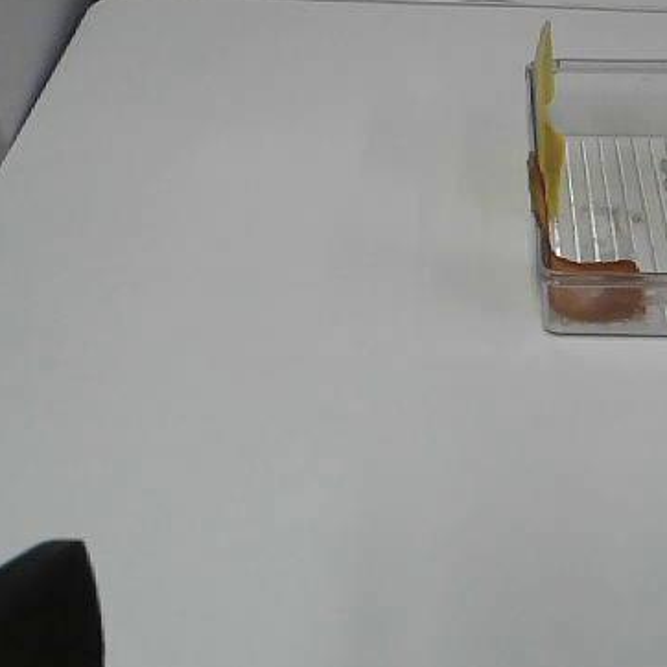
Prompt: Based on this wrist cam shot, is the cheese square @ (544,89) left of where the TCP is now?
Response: Nope.

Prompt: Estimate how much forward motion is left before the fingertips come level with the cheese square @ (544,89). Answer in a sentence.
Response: The fingertips would draw level with the cheese square @ (544,89) after a forward move of 43.1 cm.

